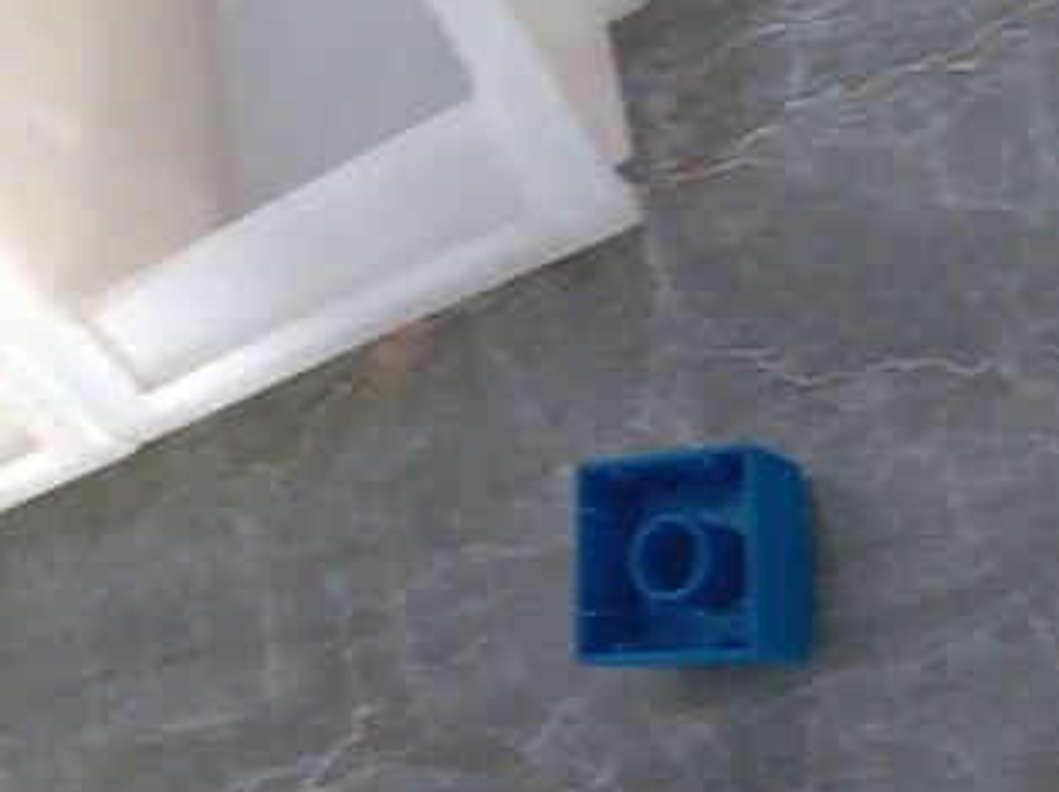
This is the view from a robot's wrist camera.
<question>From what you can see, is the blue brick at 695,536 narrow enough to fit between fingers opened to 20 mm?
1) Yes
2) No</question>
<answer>2) No</answer>
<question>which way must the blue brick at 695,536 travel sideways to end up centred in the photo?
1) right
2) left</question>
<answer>2) left</answer>
